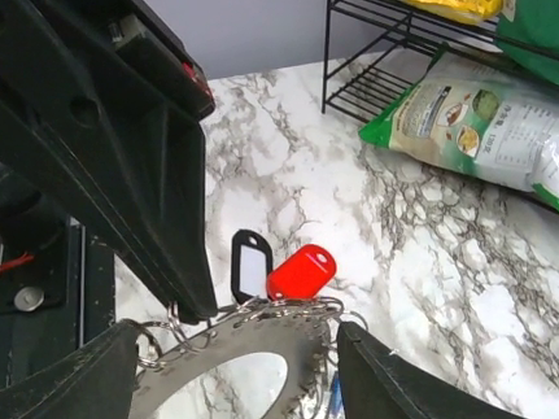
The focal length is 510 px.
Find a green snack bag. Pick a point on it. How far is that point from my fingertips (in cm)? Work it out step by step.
Where the fingertips would meet: pixel (234, 335), depth ≈ 14.9 cm
Green snack bag: pixel (472, 121), depth ≈ 51.2 cm
Forward = object depth - fingertip depth = 51.2 - 14.9 = 36.3 cm
Right of the fingertips ≈ 22.6 cm
Down from the fingertips ≈ -16.7 cm
Total distance = sqrt(forward^2 + right^2 + down^2) = sqrt(36.3^2 + 22.6^2 + (-16.7)^2) = 45.9 cm
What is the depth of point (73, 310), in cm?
50.9
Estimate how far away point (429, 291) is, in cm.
49.5
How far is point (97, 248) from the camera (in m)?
0.56
